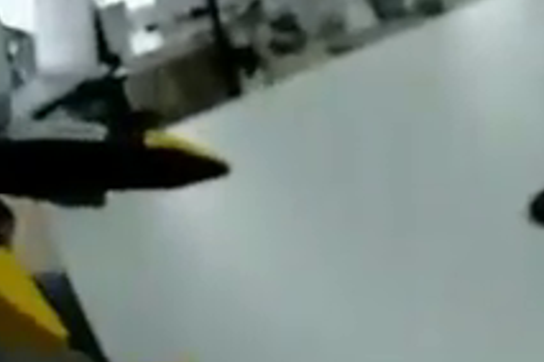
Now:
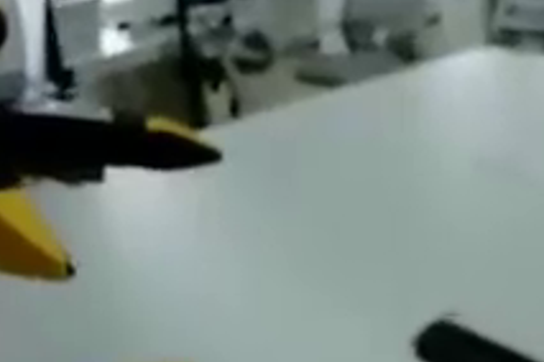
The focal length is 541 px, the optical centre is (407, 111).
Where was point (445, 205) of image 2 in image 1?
[519, 107]
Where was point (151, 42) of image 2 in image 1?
[182, 36]
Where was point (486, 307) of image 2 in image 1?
out of view
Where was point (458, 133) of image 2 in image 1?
[513, 54]
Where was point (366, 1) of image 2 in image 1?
out of view
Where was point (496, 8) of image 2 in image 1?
out of view
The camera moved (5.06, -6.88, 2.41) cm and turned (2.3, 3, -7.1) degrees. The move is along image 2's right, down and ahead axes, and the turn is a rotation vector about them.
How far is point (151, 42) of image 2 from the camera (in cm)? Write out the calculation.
Match in image 1: (182, 36)
Lens distortion: too large to triangulate
Depth ≈ 209.2 cm
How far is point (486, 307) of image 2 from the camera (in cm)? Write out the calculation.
Match in image 1: out of view, so can't triangulate
Depth ≈ 40.8 cm
